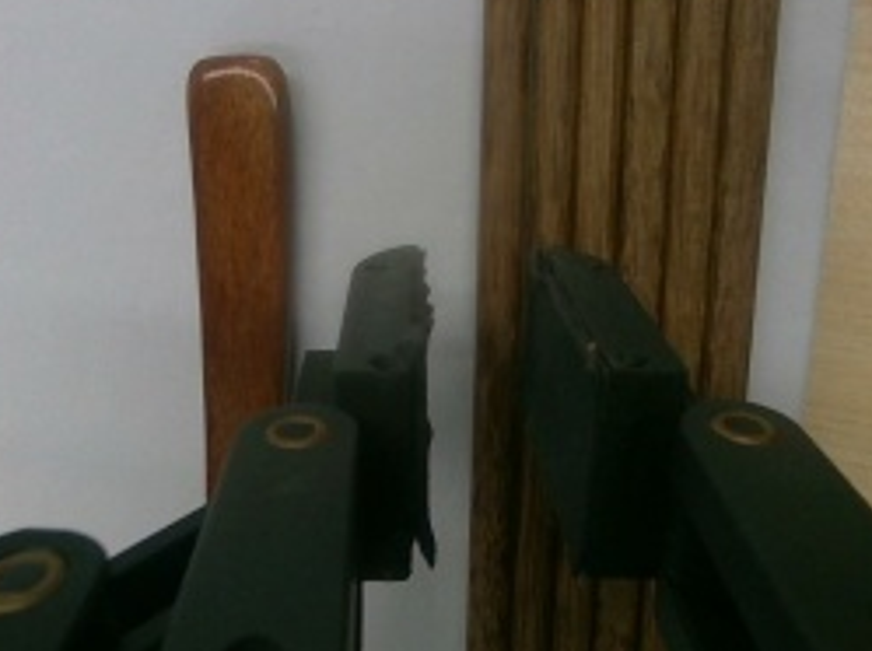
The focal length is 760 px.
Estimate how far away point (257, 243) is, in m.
0.12
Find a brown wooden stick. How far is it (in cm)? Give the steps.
Location: (236, 85)
Edge pixels: (201, 274), (288, 274)
Span in the image = 288 - 201 = 87 px
Physical span ≈ 1.4 cm
Depth = focal length * physical span / span in the image = 760 * 1.4 / 87 = 12.2 cm
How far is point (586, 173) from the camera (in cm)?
11.2
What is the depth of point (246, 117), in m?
0.12
